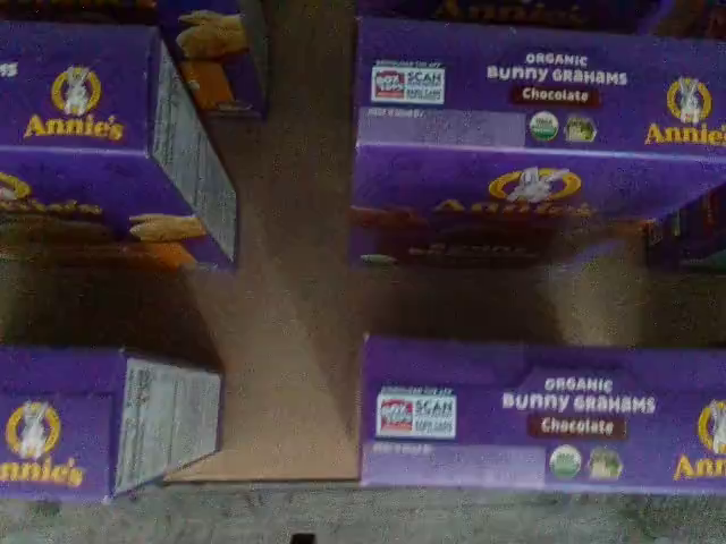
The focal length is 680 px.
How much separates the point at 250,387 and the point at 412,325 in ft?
0.345

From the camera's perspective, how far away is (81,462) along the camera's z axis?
20.7 cm

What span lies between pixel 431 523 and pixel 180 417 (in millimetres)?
237

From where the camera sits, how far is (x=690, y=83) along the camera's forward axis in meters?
0.237

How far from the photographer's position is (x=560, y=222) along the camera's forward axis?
0.307 meters

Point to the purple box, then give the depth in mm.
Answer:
(533, 414), 213 mm

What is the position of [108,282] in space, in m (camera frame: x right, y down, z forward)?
(-0.159, -0.001, 0.413)

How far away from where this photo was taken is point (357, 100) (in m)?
0.232

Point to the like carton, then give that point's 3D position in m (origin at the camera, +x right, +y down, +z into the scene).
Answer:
(538, 102), at (0.056, -0.062, 0.233)

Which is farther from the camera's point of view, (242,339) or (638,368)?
(242,339)

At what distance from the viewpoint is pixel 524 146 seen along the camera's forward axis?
0.757ft

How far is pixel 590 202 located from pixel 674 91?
2.20 inches

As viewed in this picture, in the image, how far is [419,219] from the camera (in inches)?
12.17

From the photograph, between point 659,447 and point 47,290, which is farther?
point 47,290

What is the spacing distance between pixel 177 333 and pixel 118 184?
173 millimetres

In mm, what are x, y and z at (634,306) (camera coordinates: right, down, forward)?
(166, 14, 435)

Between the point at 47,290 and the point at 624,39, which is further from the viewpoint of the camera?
the point at 47,290

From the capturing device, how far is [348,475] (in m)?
0.407

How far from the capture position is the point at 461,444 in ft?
0.694
